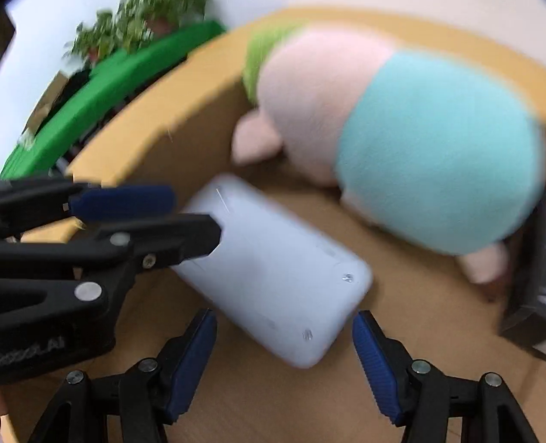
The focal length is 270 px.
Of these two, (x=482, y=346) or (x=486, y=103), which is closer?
(x=486, y=103)

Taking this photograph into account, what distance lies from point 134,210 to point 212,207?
75mm

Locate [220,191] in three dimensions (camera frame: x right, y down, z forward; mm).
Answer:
(-37, -22, 183)

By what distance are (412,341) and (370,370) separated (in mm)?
64

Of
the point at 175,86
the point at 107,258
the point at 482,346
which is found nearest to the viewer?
the point at 107,258

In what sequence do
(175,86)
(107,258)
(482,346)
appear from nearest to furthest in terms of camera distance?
(107,258), (482,346), (175,86)

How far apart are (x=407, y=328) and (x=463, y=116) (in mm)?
117

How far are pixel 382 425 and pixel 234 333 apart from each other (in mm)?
107

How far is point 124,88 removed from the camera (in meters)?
0.698

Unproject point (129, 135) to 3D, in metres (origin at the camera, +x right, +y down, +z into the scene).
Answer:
(-0.226, -0.140, 0.358)

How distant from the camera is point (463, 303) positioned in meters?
0.127

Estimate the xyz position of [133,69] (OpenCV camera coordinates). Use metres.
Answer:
(-0.469, -0.517, 0.689)

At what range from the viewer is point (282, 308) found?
124 mm

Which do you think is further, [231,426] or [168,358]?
[231,426]

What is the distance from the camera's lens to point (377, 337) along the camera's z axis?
85 millimetres

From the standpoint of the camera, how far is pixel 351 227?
174 mm

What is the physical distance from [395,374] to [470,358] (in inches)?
3.77

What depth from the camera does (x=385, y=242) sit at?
6.40 inches

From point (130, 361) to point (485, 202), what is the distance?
0.770 ft

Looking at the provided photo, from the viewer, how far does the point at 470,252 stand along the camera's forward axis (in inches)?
4.37

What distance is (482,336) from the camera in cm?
11.2

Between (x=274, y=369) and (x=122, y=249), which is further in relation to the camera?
(x=274, y=369)

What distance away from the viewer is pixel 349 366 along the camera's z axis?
128 mm
